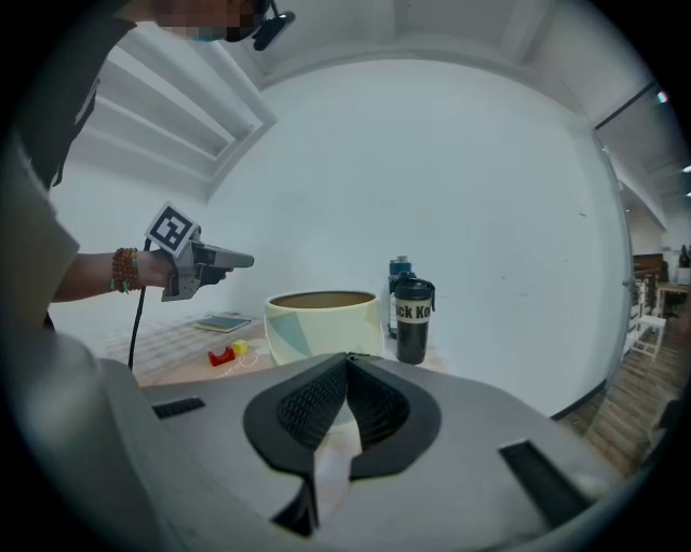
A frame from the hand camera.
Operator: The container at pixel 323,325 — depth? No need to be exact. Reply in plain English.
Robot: The container at pixel 323,325 sits about 17 cm away.
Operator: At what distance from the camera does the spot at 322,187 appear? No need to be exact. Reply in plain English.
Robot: 65 cm, roughly.
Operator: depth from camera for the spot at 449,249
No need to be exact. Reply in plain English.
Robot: Its depth is about 56 cm.
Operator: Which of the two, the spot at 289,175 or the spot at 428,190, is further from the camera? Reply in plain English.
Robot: The spot at 289,175.
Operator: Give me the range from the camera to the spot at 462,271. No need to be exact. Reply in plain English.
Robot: Roughly 55 cm from the viewpoint.
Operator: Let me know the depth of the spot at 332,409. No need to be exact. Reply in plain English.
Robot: 8 cm, roughly.
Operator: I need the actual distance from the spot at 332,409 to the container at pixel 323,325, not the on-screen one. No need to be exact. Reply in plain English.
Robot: I'd say 9 cm.
